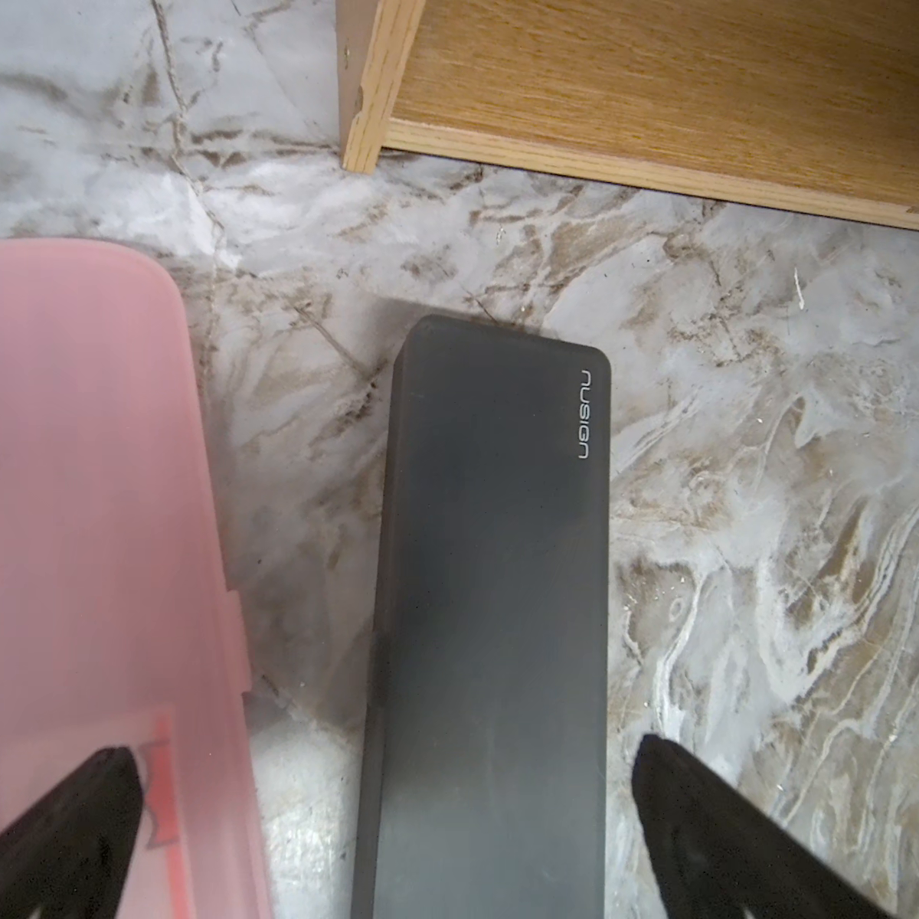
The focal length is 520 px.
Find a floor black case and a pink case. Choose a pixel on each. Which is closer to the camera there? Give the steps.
Floor black case: pixel (497, 557), depth ~ 14.9 cm
Pink case: pixel (42, 516), depth ~ 12.7 cm
Comparison: 12.7 < 14.9
Closer to the camera: pink case
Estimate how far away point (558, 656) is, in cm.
14.9
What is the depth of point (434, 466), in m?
0.148
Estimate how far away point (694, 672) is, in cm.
18.9
